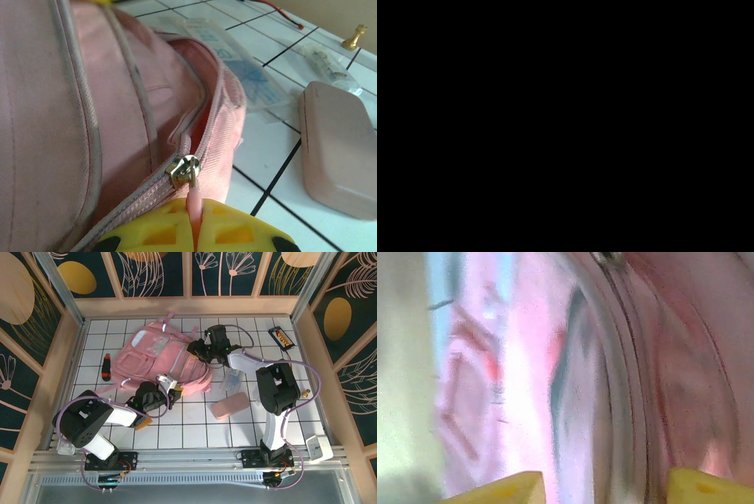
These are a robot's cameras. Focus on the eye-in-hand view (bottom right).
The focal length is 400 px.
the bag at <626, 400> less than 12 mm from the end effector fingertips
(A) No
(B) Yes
A
